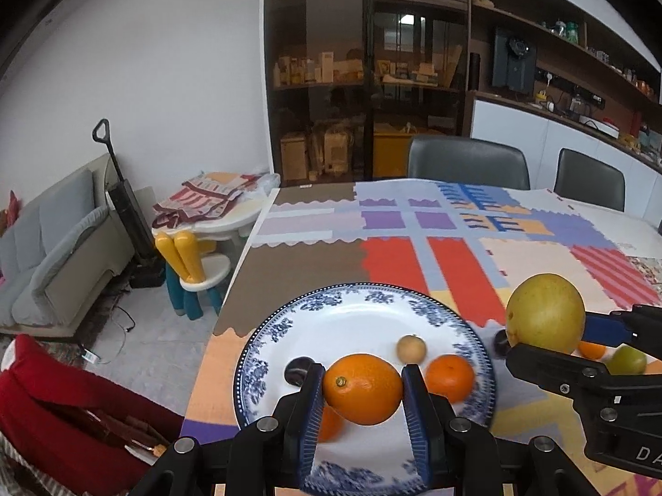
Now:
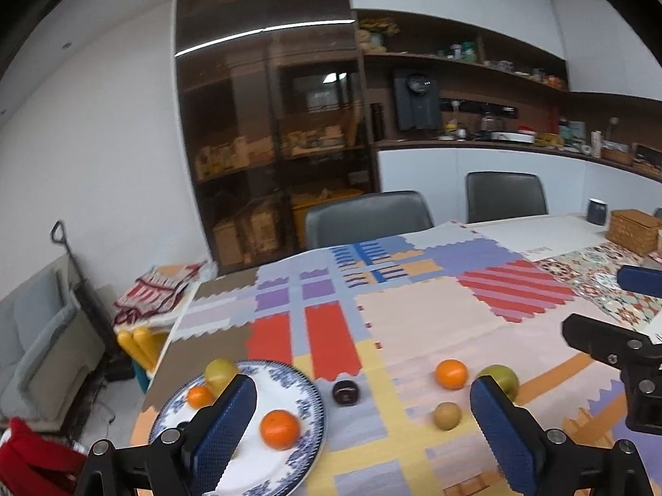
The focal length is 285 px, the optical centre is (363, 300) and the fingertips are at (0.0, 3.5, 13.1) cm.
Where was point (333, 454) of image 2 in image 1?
[501, 413]
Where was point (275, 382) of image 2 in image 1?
[420, 317]
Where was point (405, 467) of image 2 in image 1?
[563, 432]
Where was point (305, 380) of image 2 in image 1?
[459, 320]
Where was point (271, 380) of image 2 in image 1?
[414, 314]
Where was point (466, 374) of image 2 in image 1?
[603, 348]
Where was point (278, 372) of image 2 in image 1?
[421, 305]
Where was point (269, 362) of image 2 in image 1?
[406, 291]
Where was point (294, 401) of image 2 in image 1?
[450, 344]
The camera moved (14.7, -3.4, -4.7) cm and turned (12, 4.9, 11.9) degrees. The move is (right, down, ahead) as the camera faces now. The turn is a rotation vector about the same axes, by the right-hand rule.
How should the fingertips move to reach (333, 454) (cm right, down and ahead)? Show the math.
In image 1: (501, 413)
Lens distortion: too large to triangulate
Depth by eye: about 24.2 cm
Right of the camera: about -2.9 cm
Down from the camera: about 14.7 cm
From the fingertips = (right, down, depth) - fingertips = (-2.9, 14.7, 24.2) - (0.0, 3.5, 13.1) = (-2.9, 11.2, 11.1) cm
Between the fingers? no
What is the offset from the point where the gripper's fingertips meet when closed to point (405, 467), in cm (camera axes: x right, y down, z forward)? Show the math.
In image 1: (563, 432)
Lens distortion: too large to triangulate
Depth by eye: about 22.2 cm
Right of the camera: about 3.7 cm
Down from the camera: about 15.1 cm
From the fingertips = (right, down, depth) - fingertips = (3.7, 15.1, 22.2) - (0.0, 3.5, 13.1) = (3.7, 11.6, 9.1) cm
Between the fingers? no
